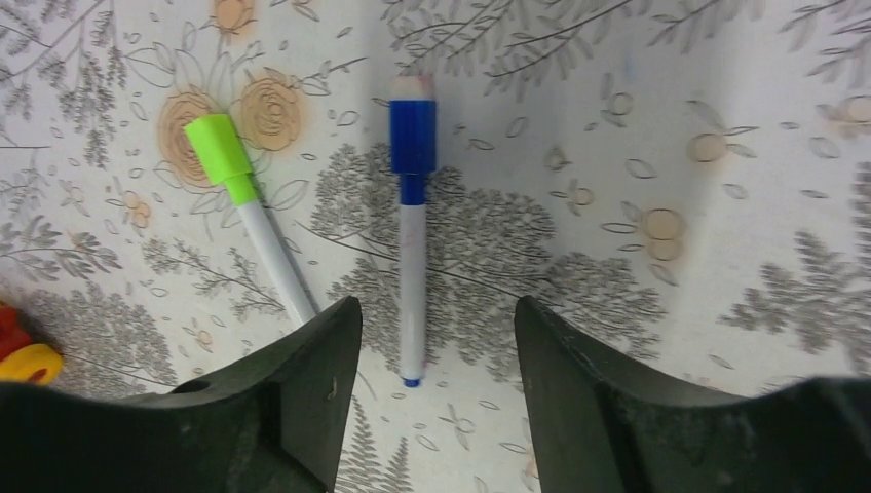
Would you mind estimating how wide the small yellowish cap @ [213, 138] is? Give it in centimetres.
1.6 cm
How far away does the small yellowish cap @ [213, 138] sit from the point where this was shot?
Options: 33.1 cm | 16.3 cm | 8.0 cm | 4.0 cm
16.3 cm
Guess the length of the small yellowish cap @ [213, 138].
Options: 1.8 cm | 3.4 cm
3.4 cm
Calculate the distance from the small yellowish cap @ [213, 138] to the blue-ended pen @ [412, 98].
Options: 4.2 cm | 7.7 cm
7.7 cm
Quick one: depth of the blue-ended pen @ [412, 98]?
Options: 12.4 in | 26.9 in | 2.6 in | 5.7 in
5.7 in
